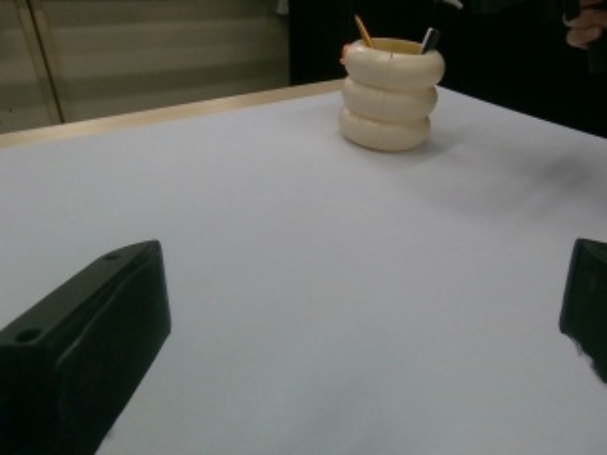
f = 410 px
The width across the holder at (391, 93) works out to 3.9 in.
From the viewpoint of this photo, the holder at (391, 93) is 15.8 in away.
